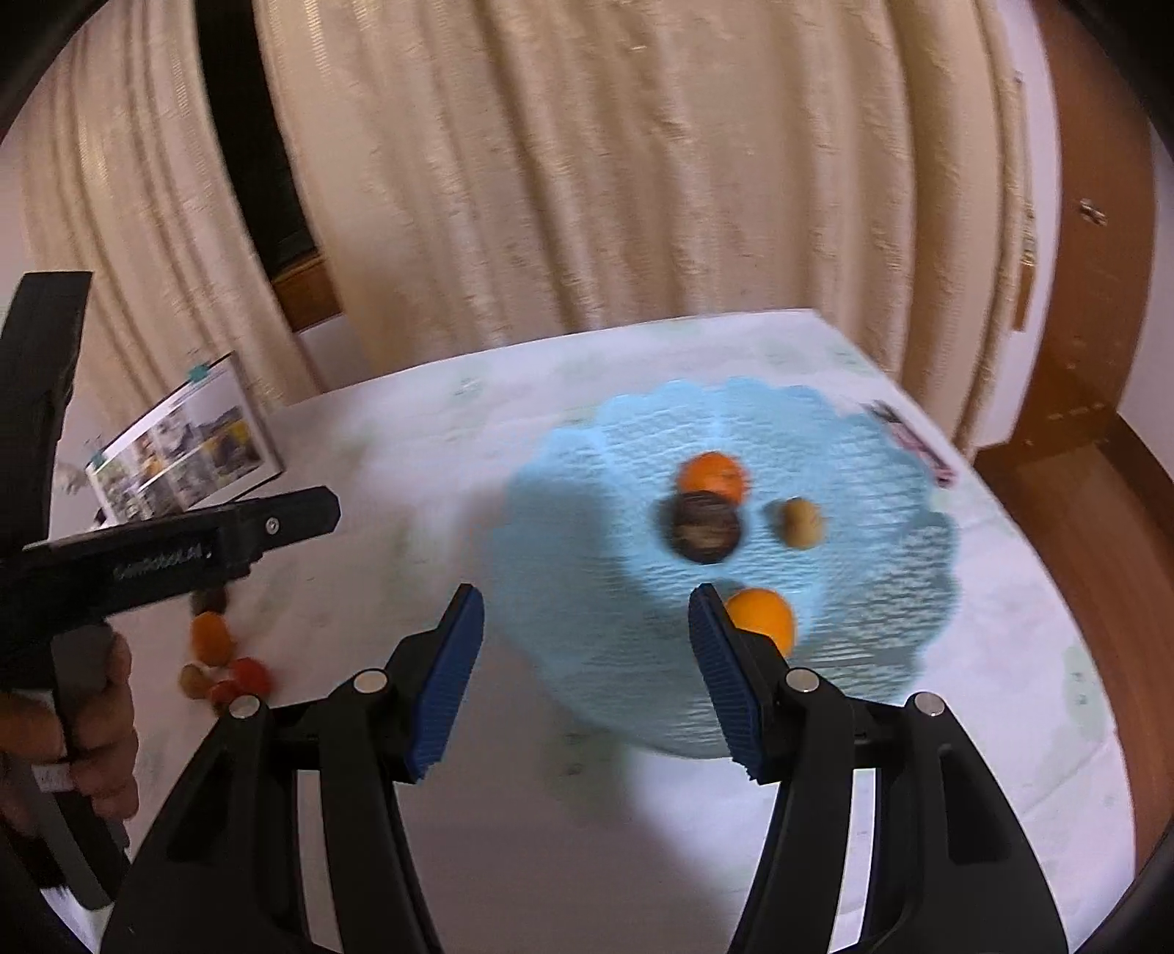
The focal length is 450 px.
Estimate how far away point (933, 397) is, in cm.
65.4
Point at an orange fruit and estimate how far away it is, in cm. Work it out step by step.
Location: (715, 472)
Opposite edges: (681, 468), (748, 483)
Size in pixels = sqrt((748 - 681)**2 + (483 - 468)**2) = 69 px
Physical size ~ 3.8 cm
Depth = focal length * physical size / size in pixels = 450 * 3.8 / 69 = 24.8 cm
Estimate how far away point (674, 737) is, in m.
0.126
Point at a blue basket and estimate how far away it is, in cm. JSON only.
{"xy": [593, 591], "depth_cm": 22.1}
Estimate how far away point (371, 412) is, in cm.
44.1
